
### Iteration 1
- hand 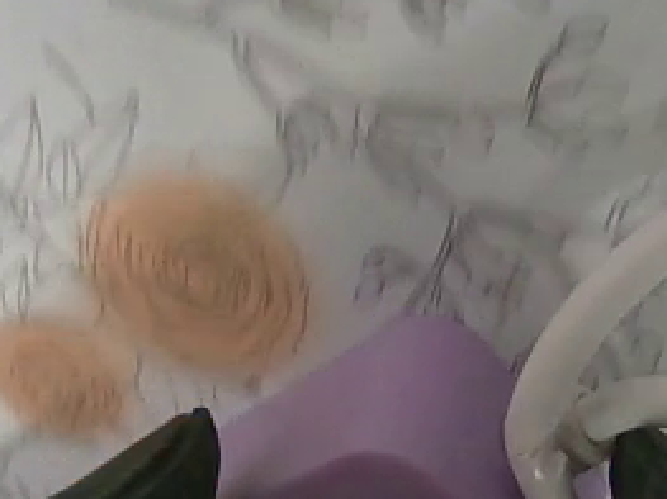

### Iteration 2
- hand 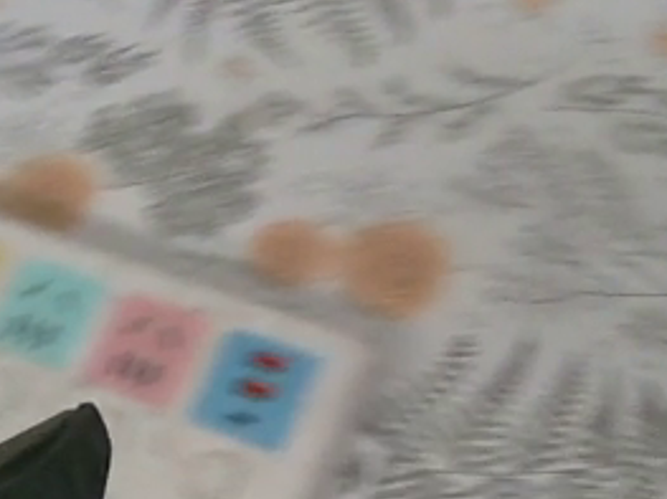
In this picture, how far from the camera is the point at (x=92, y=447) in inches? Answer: 5.8 inches
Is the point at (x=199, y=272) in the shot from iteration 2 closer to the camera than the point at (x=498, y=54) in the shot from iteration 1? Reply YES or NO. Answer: NO
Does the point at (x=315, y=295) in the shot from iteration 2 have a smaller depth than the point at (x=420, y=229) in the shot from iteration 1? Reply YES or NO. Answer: NO
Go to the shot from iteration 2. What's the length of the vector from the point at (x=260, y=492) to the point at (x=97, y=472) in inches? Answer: 6.6 inches
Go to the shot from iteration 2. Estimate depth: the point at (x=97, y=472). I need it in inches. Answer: 5.8 inches
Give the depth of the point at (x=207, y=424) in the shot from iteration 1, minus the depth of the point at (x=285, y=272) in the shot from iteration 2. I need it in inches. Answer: -9.1 inches
